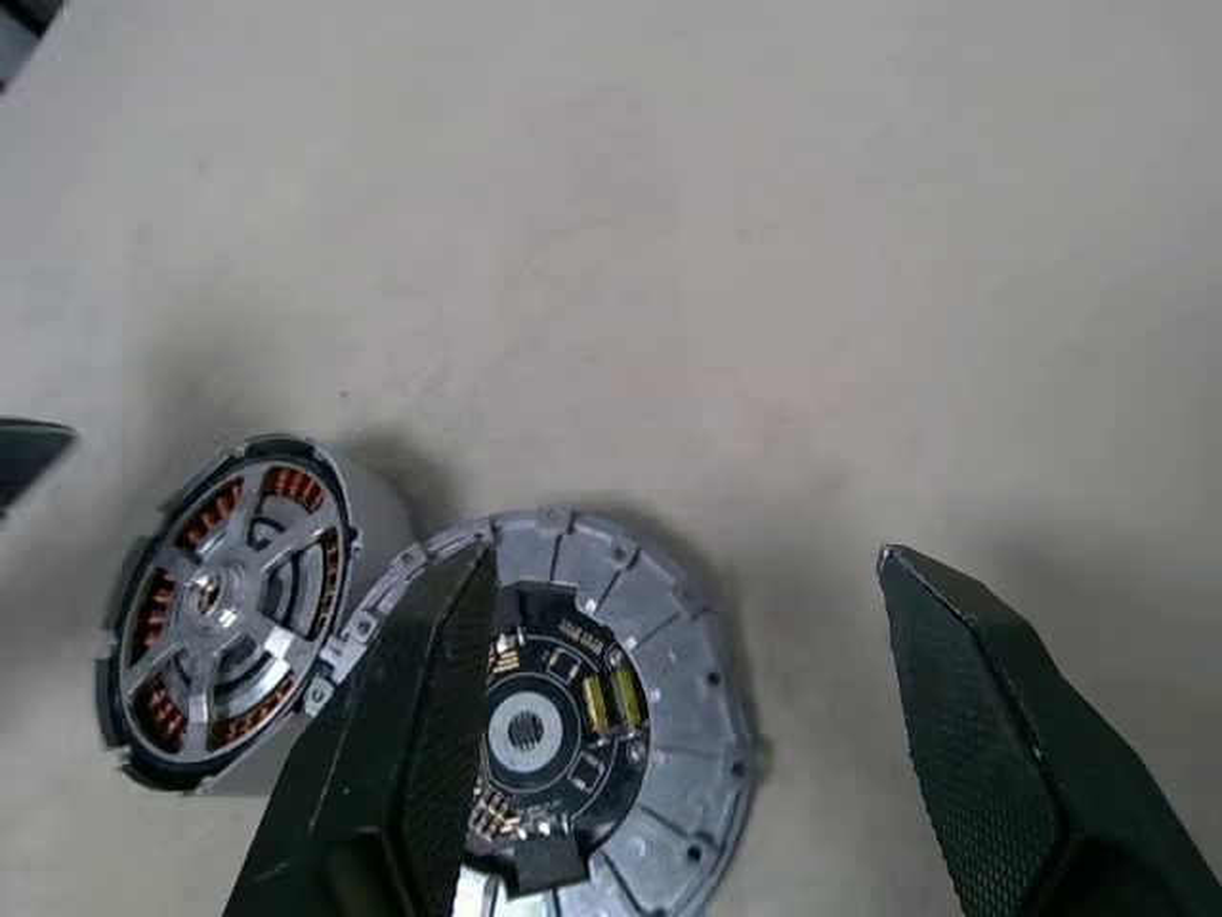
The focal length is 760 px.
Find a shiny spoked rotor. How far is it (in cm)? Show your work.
Location: (224, 608)
Edges: (143, 780), (312, 443)
Size in the image = sqrt((312 - 143)^2 + (780 - 443)^2) = 377 px
Actual size ≈ 8.8 cm
Depth = focal length * actual size / size in the image = 760 * 8.8 / 377 = 17.7 cm
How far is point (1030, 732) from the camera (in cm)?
6.9
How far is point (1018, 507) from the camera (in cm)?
13.2
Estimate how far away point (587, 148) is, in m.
0.228
